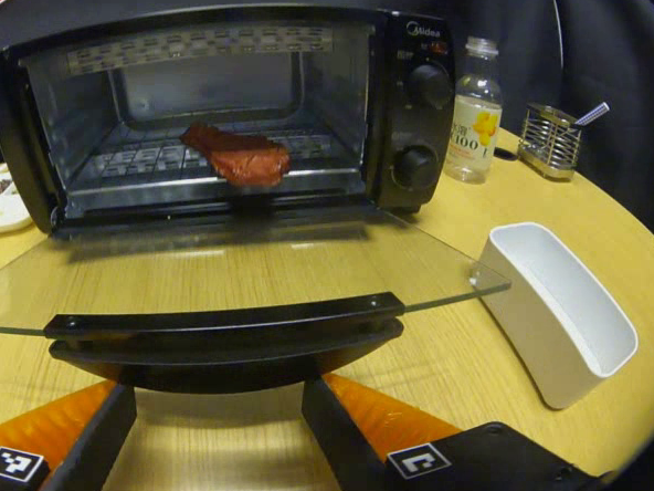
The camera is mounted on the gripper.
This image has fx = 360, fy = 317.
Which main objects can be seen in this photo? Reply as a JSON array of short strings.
["countertop oven", "reddish-brown meat-like item", "labelled clear bottle", "metal wire holder", "white open-topped container", "wooden table", "gripper fingers"]

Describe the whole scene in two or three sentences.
A black Midea countertop oven sits on a light wooden table with its glass door open and a reddish-brown, meat-like item on the rack inside. To its right are a clear bottle with a label, a metal wire holder and a white open-topped container. The orange and black fingers of a gripper reach in from the bottom of the view, near the door handle.

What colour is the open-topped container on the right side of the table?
The open-topped container is white.

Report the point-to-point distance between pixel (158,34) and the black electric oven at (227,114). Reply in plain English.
9.0 inches or so.

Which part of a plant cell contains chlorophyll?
The chloroplast

